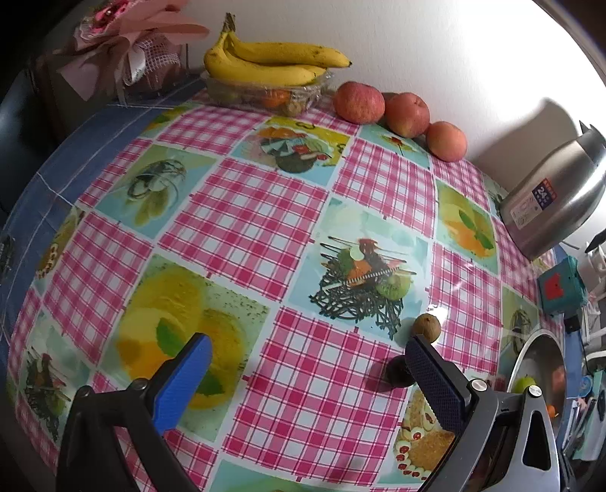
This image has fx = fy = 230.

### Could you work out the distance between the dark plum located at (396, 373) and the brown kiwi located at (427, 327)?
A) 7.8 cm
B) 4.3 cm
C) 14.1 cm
B) 4.3 cm

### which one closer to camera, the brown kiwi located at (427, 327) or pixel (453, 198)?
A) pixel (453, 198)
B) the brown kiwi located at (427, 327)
B) the brown kiwi located at (427, 327)

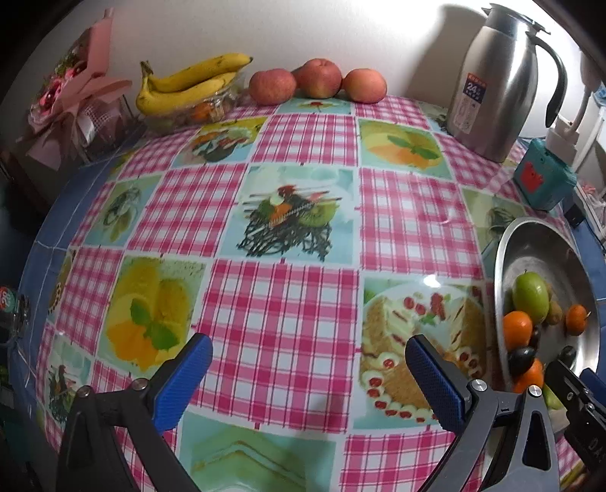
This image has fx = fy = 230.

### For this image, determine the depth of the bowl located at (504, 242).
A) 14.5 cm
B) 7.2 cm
A) 14.5 cm

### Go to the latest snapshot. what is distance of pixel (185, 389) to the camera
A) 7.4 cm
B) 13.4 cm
A) 7.4 cm

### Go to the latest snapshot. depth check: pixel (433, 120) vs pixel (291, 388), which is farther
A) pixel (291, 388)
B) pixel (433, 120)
B) pixel (433, 120)

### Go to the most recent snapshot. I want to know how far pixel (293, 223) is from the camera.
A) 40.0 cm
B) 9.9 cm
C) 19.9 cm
C) 19.9 cm

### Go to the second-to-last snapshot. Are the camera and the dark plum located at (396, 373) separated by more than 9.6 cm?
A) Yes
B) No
A) Yes

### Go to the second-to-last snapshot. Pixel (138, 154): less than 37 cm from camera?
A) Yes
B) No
A) Yes

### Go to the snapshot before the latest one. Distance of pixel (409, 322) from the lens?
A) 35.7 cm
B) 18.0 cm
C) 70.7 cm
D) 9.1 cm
B) 18.0 cm

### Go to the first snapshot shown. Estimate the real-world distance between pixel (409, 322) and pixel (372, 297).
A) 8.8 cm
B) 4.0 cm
B) 4.0 cm

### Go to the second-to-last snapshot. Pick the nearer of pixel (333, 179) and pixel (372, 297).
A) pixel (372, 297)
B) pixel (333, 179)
A) pixel (372, 297)

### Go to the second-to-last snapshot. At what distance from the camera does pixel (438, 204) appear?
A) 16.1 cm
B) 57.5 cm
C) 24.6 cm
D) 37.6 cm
C) 24.6 cm

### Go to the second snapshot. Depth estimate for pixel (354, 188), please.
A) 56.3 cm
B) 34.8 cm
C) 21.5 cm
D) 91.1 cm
C) 21.5 cm

